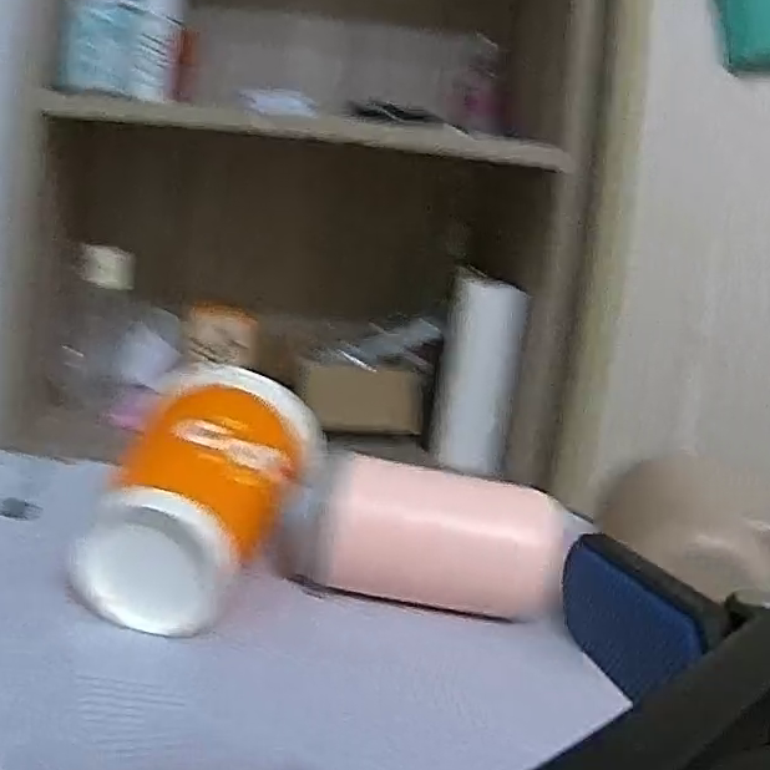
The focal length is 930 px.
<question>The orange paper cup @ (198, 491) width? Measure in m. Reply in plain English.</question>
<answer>Side to side, the width of the orange paper cup @ (198, 491) is about 0.069 meters.</answer>
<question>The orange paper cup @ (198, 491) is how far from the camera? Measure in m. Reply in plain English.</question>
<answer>The camera is separated from the orange paper cup @ (198, 491) by 0.378 meters.</answer>
